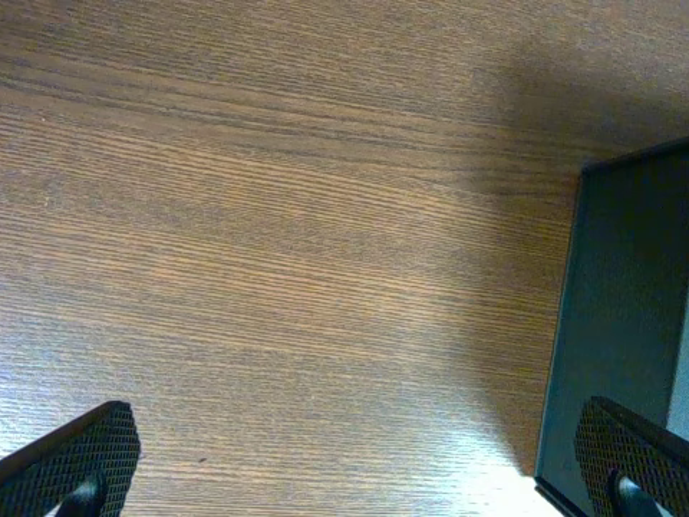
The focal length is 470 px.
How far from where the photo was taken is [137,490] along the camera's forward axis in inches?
9.27

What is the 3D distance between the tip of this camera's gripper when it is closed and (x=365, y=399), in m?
0.160

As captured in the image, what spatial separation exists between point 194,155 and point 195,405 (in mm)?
126

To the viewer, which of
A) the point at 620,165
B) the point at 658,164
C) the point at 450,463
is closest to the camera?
the point at 658,164

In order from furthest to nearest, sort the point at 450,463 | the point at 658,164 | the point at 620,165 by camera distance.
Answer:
the point at 450,463, the point at 620,165, the point at 658,164

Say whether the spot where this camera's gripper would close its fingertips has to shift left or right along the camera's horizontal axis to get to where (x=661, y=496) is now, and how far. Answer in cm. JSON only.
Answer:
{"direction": "right", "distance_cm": 4.6}

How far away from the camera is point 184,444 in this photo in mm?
238

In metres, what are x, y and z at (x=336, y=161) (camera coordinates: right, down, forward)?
(-0.004, -0.051, 0.245)

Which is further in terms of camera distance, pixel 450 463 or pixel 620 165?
pixel 450 463

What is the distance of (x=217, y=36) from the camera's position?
0.237 metres

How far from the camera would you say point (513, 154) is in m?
0.258

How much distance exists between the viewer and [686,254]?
183 millimetres

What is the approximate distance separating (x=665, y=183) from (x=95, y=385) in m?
0.283

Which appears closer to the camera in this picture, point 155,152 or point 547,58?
point 155,152

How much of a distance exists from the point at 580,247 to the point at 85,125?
265 mm

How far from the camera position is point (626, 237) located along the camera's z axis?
0.219 meters

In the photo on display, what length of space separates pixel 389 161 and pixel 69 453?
204 millimetres

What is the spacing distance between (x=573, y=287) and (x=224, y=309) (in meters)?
0.190

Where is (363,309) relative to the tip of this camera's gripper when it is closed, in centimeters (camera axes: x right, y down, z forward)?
(0.8, -0.7, 15.3)

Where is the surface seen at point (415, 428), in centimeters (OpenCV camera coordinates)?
(3.9, 9.3, 25.3)

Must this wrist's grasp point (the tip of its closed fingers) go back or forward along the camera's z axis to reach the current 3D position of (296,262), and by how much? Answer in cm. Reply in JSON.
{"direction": "forward", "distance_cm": 14.8}

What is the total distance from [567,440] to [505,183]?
14.1 centimetres

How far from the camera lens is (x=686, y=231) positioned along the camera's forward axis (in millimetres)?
185

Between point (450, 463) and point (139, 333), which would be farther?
point (450, 463)

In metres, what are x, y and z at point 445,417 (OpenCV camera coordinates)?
(0.056, 0.087, 0.255)

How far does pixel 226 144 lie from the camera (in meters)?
0.239

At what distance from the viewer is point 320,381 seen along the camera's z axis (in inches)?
9.68
